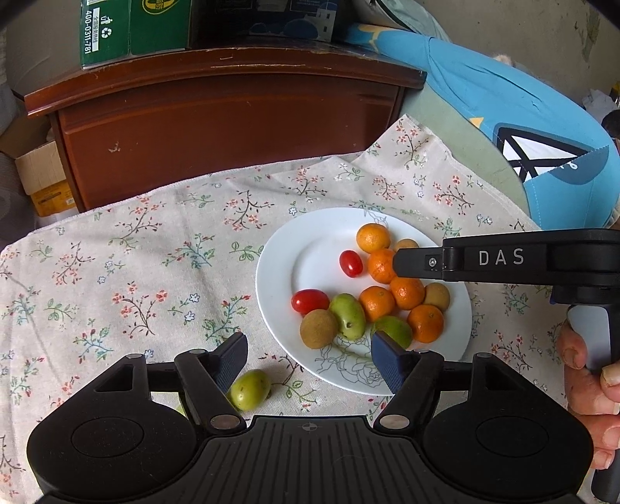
Input: Can you tell if pixel (86, 180) is more than 10 centimeters away from the camera?
Output: Yes.
Input: Can you tell if pixel (338, 311) is more than 50 centimeters away from the camera?
Output: No.
Input: Can you tell if pixel (526, 116) is more than 10 centimeters away from the camera?
Output: Yes.
Input: Can you tell if pixel (360, 305) is more than 14 centimeters away from the camera?
Output: Yes.
Input: Can you tell if pixel (488, 228) is more than 17 centimeters away from the camera?
Output: Yes.
